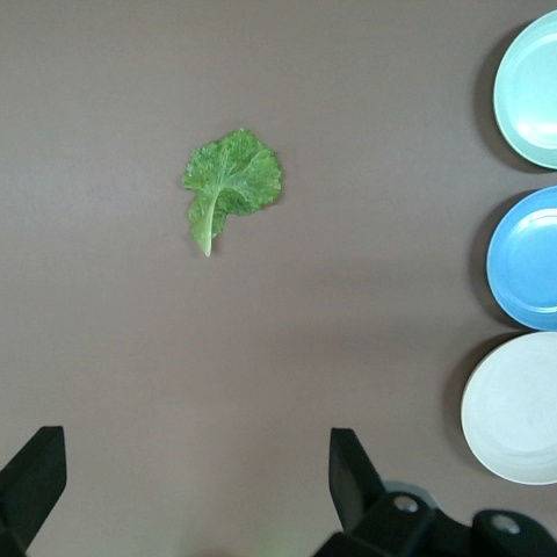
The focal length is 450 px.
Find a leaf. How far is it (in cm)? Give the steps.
Pixel: (233, 173)
Edge pixels: (188, 214), (267, 147)
Apparent size = √((267 - 188)² + (214 - 147)²) = 104 px
True size ≈ 13.9 cm
Depth = focal length × true size / apparent size = 450 × 13.9 / 104 = 60.1 cm
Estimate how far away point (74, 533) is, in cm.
69.6
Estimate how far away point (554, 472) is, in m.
0.65
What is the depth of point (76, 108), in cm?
61.0
